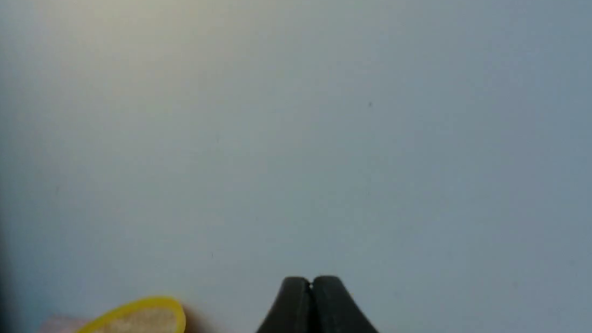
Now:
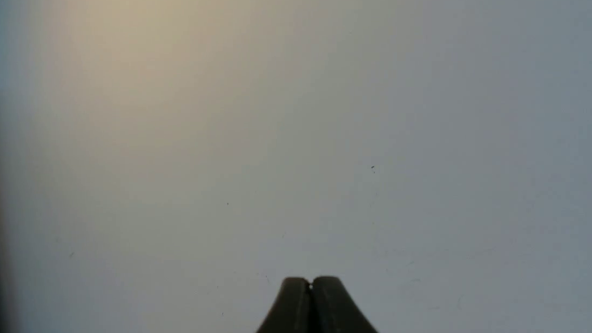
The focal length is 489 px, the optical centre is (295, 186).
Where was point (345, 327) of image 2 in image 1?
on the gripper
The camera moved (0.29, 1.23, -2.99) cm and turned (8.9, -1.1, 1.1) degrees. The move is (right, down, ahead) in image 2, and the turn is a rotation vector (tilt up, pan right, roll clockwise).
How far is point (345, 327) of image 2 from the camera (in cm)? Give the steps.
Same point in image 1: it moves with the camera, so can't triangulate
Depth by eye ≈ 8.8 cm
